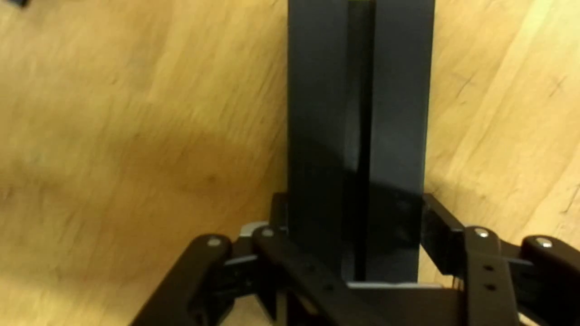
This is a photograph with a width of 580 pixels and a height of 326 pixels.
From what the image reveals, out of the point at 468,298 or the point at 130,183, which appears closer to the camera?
the point at 468,298

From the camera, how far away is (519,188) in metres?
0.182

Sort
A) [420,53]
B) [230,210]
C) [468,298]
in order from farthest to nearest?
[230,210] > [420,53] > [468,298]

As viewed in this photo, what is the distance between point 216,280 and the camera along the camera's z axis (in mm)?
102

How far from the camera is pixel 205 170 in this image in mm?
163

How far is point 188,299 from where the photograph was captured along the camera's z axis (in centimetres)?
8.7

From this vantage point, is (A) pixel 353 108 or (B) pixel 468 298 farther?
(A) pixel 353 108

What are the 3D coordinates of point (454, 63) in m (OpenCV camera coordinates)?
(0.083, -0.052, 0.170)

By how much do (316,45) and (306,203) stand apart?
0.070 m

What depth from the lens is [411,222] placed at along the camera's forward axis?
154 millimetres

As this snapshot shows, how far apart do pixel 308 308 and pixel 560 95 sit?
185 millimetres

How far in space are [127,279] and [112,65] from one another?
10.3cm

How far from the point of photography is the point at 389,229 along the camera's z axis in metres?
0.154

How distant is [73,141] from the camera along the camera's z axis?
155 mm

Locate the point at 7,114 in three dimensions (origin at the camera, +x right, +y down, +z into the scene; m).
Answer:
(-0.129, -0.023, 0.151)

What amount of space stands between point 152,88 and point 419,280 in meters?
0.171

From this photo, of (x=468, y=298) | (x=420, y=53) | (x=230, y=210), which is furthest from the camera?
(x=230, y=210)

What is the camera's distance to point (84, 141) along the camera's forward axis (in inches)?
6.12

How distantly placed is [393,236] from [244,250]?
2.90 inches

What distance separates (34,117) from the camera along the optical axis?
0.498ft

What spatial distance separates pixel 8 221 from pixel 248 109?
4.87 inches

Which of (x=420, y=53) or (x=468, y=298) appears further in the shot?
(x=420, y=53)

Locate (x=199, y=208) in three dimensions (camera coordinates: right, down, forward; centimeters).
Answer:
(-4.6, 2.1, 16.5)
